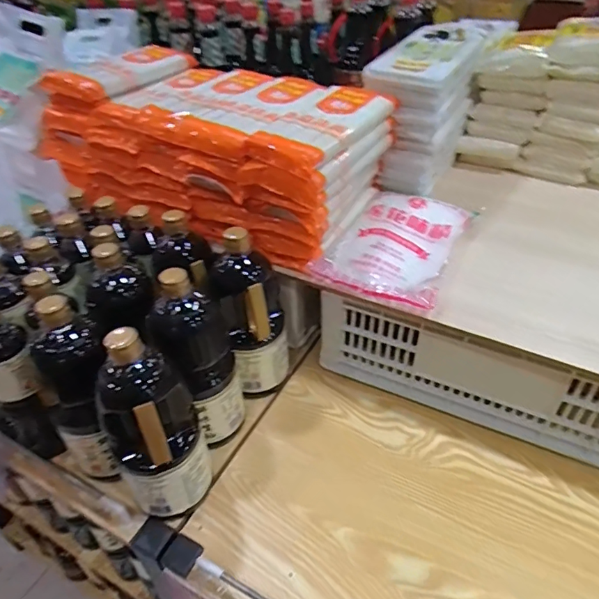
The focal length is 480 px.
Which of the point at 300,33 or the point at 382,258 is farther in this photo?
the point at 300,33

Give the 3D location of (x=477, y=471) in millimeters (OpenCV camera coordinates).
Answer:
(254, 245, 684)

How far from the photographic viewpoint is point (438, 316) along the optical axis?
0.65m

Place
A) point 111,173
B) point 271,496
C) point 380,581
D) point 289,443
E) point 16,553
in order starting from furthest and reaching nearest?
point 16,553, point 111,173, point 289,443, point 271,496, point 380,581

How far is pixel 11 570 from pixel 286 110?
1.52 meters

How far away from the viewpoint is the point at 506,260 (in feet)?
2.37

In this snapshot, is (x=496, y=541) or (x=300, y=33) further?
(x=300, y=33)

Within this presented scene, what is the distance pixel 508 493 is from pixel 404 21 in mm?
940

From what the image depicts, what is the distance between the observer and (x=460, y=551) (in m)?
0.60

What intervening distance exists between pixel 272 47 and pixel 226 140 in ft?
1.64

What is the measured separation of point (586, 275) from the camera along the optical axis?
2.307ft

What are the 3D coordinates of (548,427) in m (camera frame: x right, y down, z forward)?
(0.356, 0.183, 0.685)

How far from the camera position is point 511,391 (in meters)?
0.68

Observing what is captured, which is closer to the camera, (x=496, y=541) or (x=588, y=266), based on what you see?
(x=496, y=541)

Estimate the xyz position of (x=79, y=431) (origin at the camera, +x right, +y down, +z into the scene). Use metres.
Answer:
(-0.277, 0.166, 0.603)

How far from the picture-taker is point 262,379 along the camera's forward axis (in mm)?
755

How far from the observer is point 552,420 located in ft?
2.20

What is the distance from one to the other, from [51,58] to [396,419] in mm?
882

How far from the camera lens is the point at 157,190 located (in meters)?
0.80

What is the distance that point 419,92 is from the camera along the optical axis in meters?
0.77

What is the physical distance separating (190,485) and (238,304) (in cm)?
24.6

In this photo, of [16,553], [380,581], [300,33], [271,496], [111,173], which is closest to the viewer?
[380,581]

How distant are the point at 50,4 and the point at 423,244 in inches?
52.76
